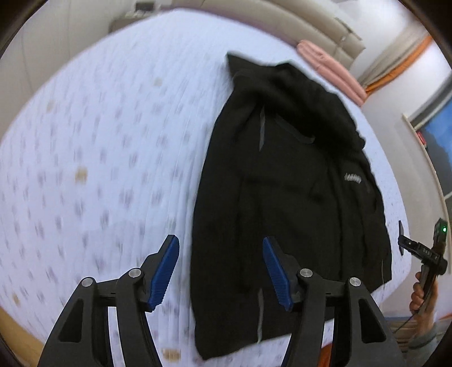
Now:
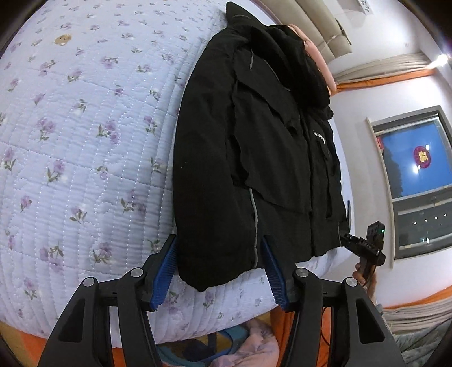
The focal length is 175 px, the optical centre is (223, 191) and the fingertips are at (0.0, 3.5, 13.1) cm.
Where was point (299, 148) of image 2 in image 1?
[325, 212]
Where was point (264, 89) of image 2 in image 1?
[278, 166]
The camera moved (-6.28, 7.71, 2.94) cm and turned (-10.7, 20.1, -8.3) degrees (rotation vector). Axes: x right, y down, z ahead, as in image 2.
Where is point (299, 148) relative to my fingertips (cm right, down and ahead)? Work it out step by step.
Same point in image 1: (325, 212)
Lens distortion: too large to triangulate
Depth ≈ 28.6 cm
Right of the camera ≈ 13.8 cm
Down from the camera ≈ -7.8 cm
From the fingertips = (right, down, depth) - fingertips = (13.8, -7.8, 28.6) - (0.0, 3.5, 13.1) = (13.8, -11.3, 15.5) cm
Between the fingers? no
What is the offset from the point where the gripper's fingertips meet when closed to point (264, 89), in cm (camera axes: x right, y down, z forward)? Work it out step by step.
Same point in image 1: (278, 166)
Lens distortion: too large to triangulate
Depth ≈ 22.8 cm
Right of the camera ≈ 6.2 cm
Down from the camera ≈ -15.5 cm
From the fingertips = (right, down, depth) - fingertips = (6.2, -15.5, 22.8) - (0.0, 3.5, 13.1) = (6.2, -19.0, 9.7) cm
Between the fingers? no
